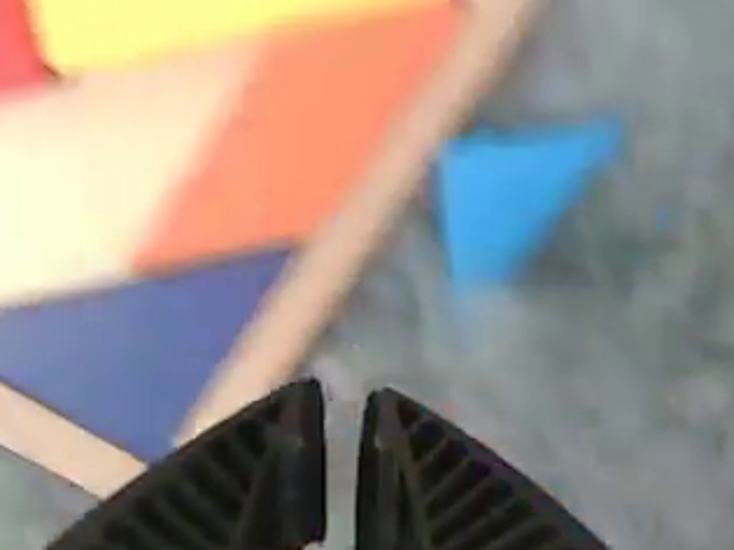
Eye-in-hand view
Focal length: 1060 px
farthest of the spot at (676, 476) and the spot at (476, 12) - the spot at (676, 476)
nearest to cam (the spot at (143, 5)|the spot at (695, 434)) - the spot at (143, 5)
camera-to-light blue triangle @ (513, 192) distance - 18.9 cm
d(the spot at (87, 374), the light blue triangle @ (513, 192)) - 8.4 cm
the spot at (597, 43) camera range - 19.5 cm
measured depth of the spot at (87, 374) - 19.5 cm
est. distance the spot at (676, 476) to the spot at (695, 434) - 0.9 cm
